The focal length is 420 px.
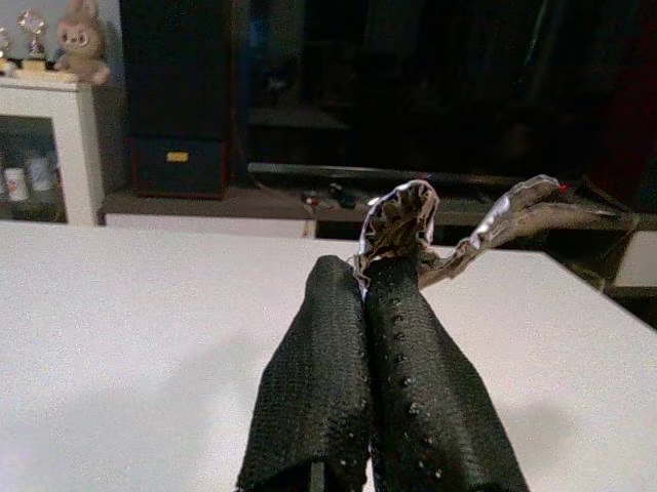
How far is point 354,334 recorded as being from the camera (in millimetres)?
68

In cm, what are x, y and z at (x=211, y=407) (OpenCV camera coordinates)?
(-7.3, 10.7, 26.7)

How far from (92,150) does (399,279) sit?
1.084m

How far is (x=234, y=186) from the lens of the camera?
3.841 feet

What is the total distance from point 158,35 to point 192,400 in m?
0.885

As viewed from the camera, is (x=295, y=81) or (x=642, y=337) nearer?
(x=642, y=337)

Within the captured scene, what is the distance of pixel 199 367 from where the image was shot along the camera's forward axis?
11.95 inches

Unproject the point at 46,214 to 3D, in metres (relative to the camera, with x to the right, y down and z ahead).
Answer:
(-0.698, -0.069, 1.041)

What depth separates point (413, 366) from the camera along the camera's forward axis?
62mm

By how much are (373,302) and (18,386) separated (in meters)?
0.298

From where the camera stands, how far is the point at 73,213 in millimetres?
996

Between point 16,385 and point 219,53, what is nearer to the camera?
point 16,385

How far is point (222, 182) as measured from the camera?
41.14 inches

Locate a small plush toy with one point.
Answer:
(76, 47)

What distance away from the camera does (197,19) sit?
89.6 cm

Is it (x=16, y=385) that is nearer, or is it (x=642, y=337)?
(x=16, y=385)

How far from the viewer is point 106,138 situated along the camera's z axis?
102.3 cm

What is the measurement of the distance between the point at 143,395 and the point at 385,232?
24.8 cm
